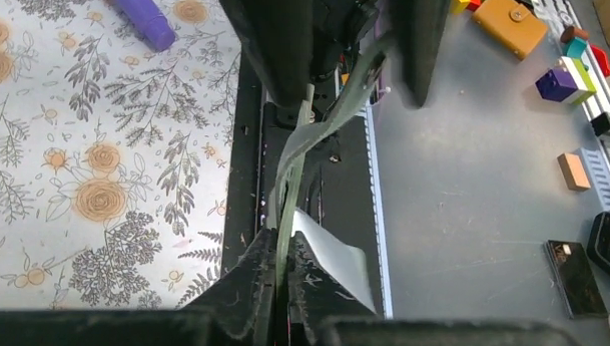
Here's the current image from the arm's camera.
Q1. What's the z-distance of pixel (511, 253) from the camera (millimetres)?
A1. roughly 486 mm

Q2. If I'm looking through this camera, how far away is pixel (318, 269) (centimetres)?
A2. roughly 10.6 cm

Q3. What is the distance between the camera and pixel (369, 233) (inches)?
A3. roughly 17.0 in

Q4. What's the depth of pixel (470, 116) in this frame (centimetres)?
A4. roughly 58.1 cm

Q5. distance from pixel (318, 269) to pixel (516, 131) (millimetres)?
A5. roughly 573 mm

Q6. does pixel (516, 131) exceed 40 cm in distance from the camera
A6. yep

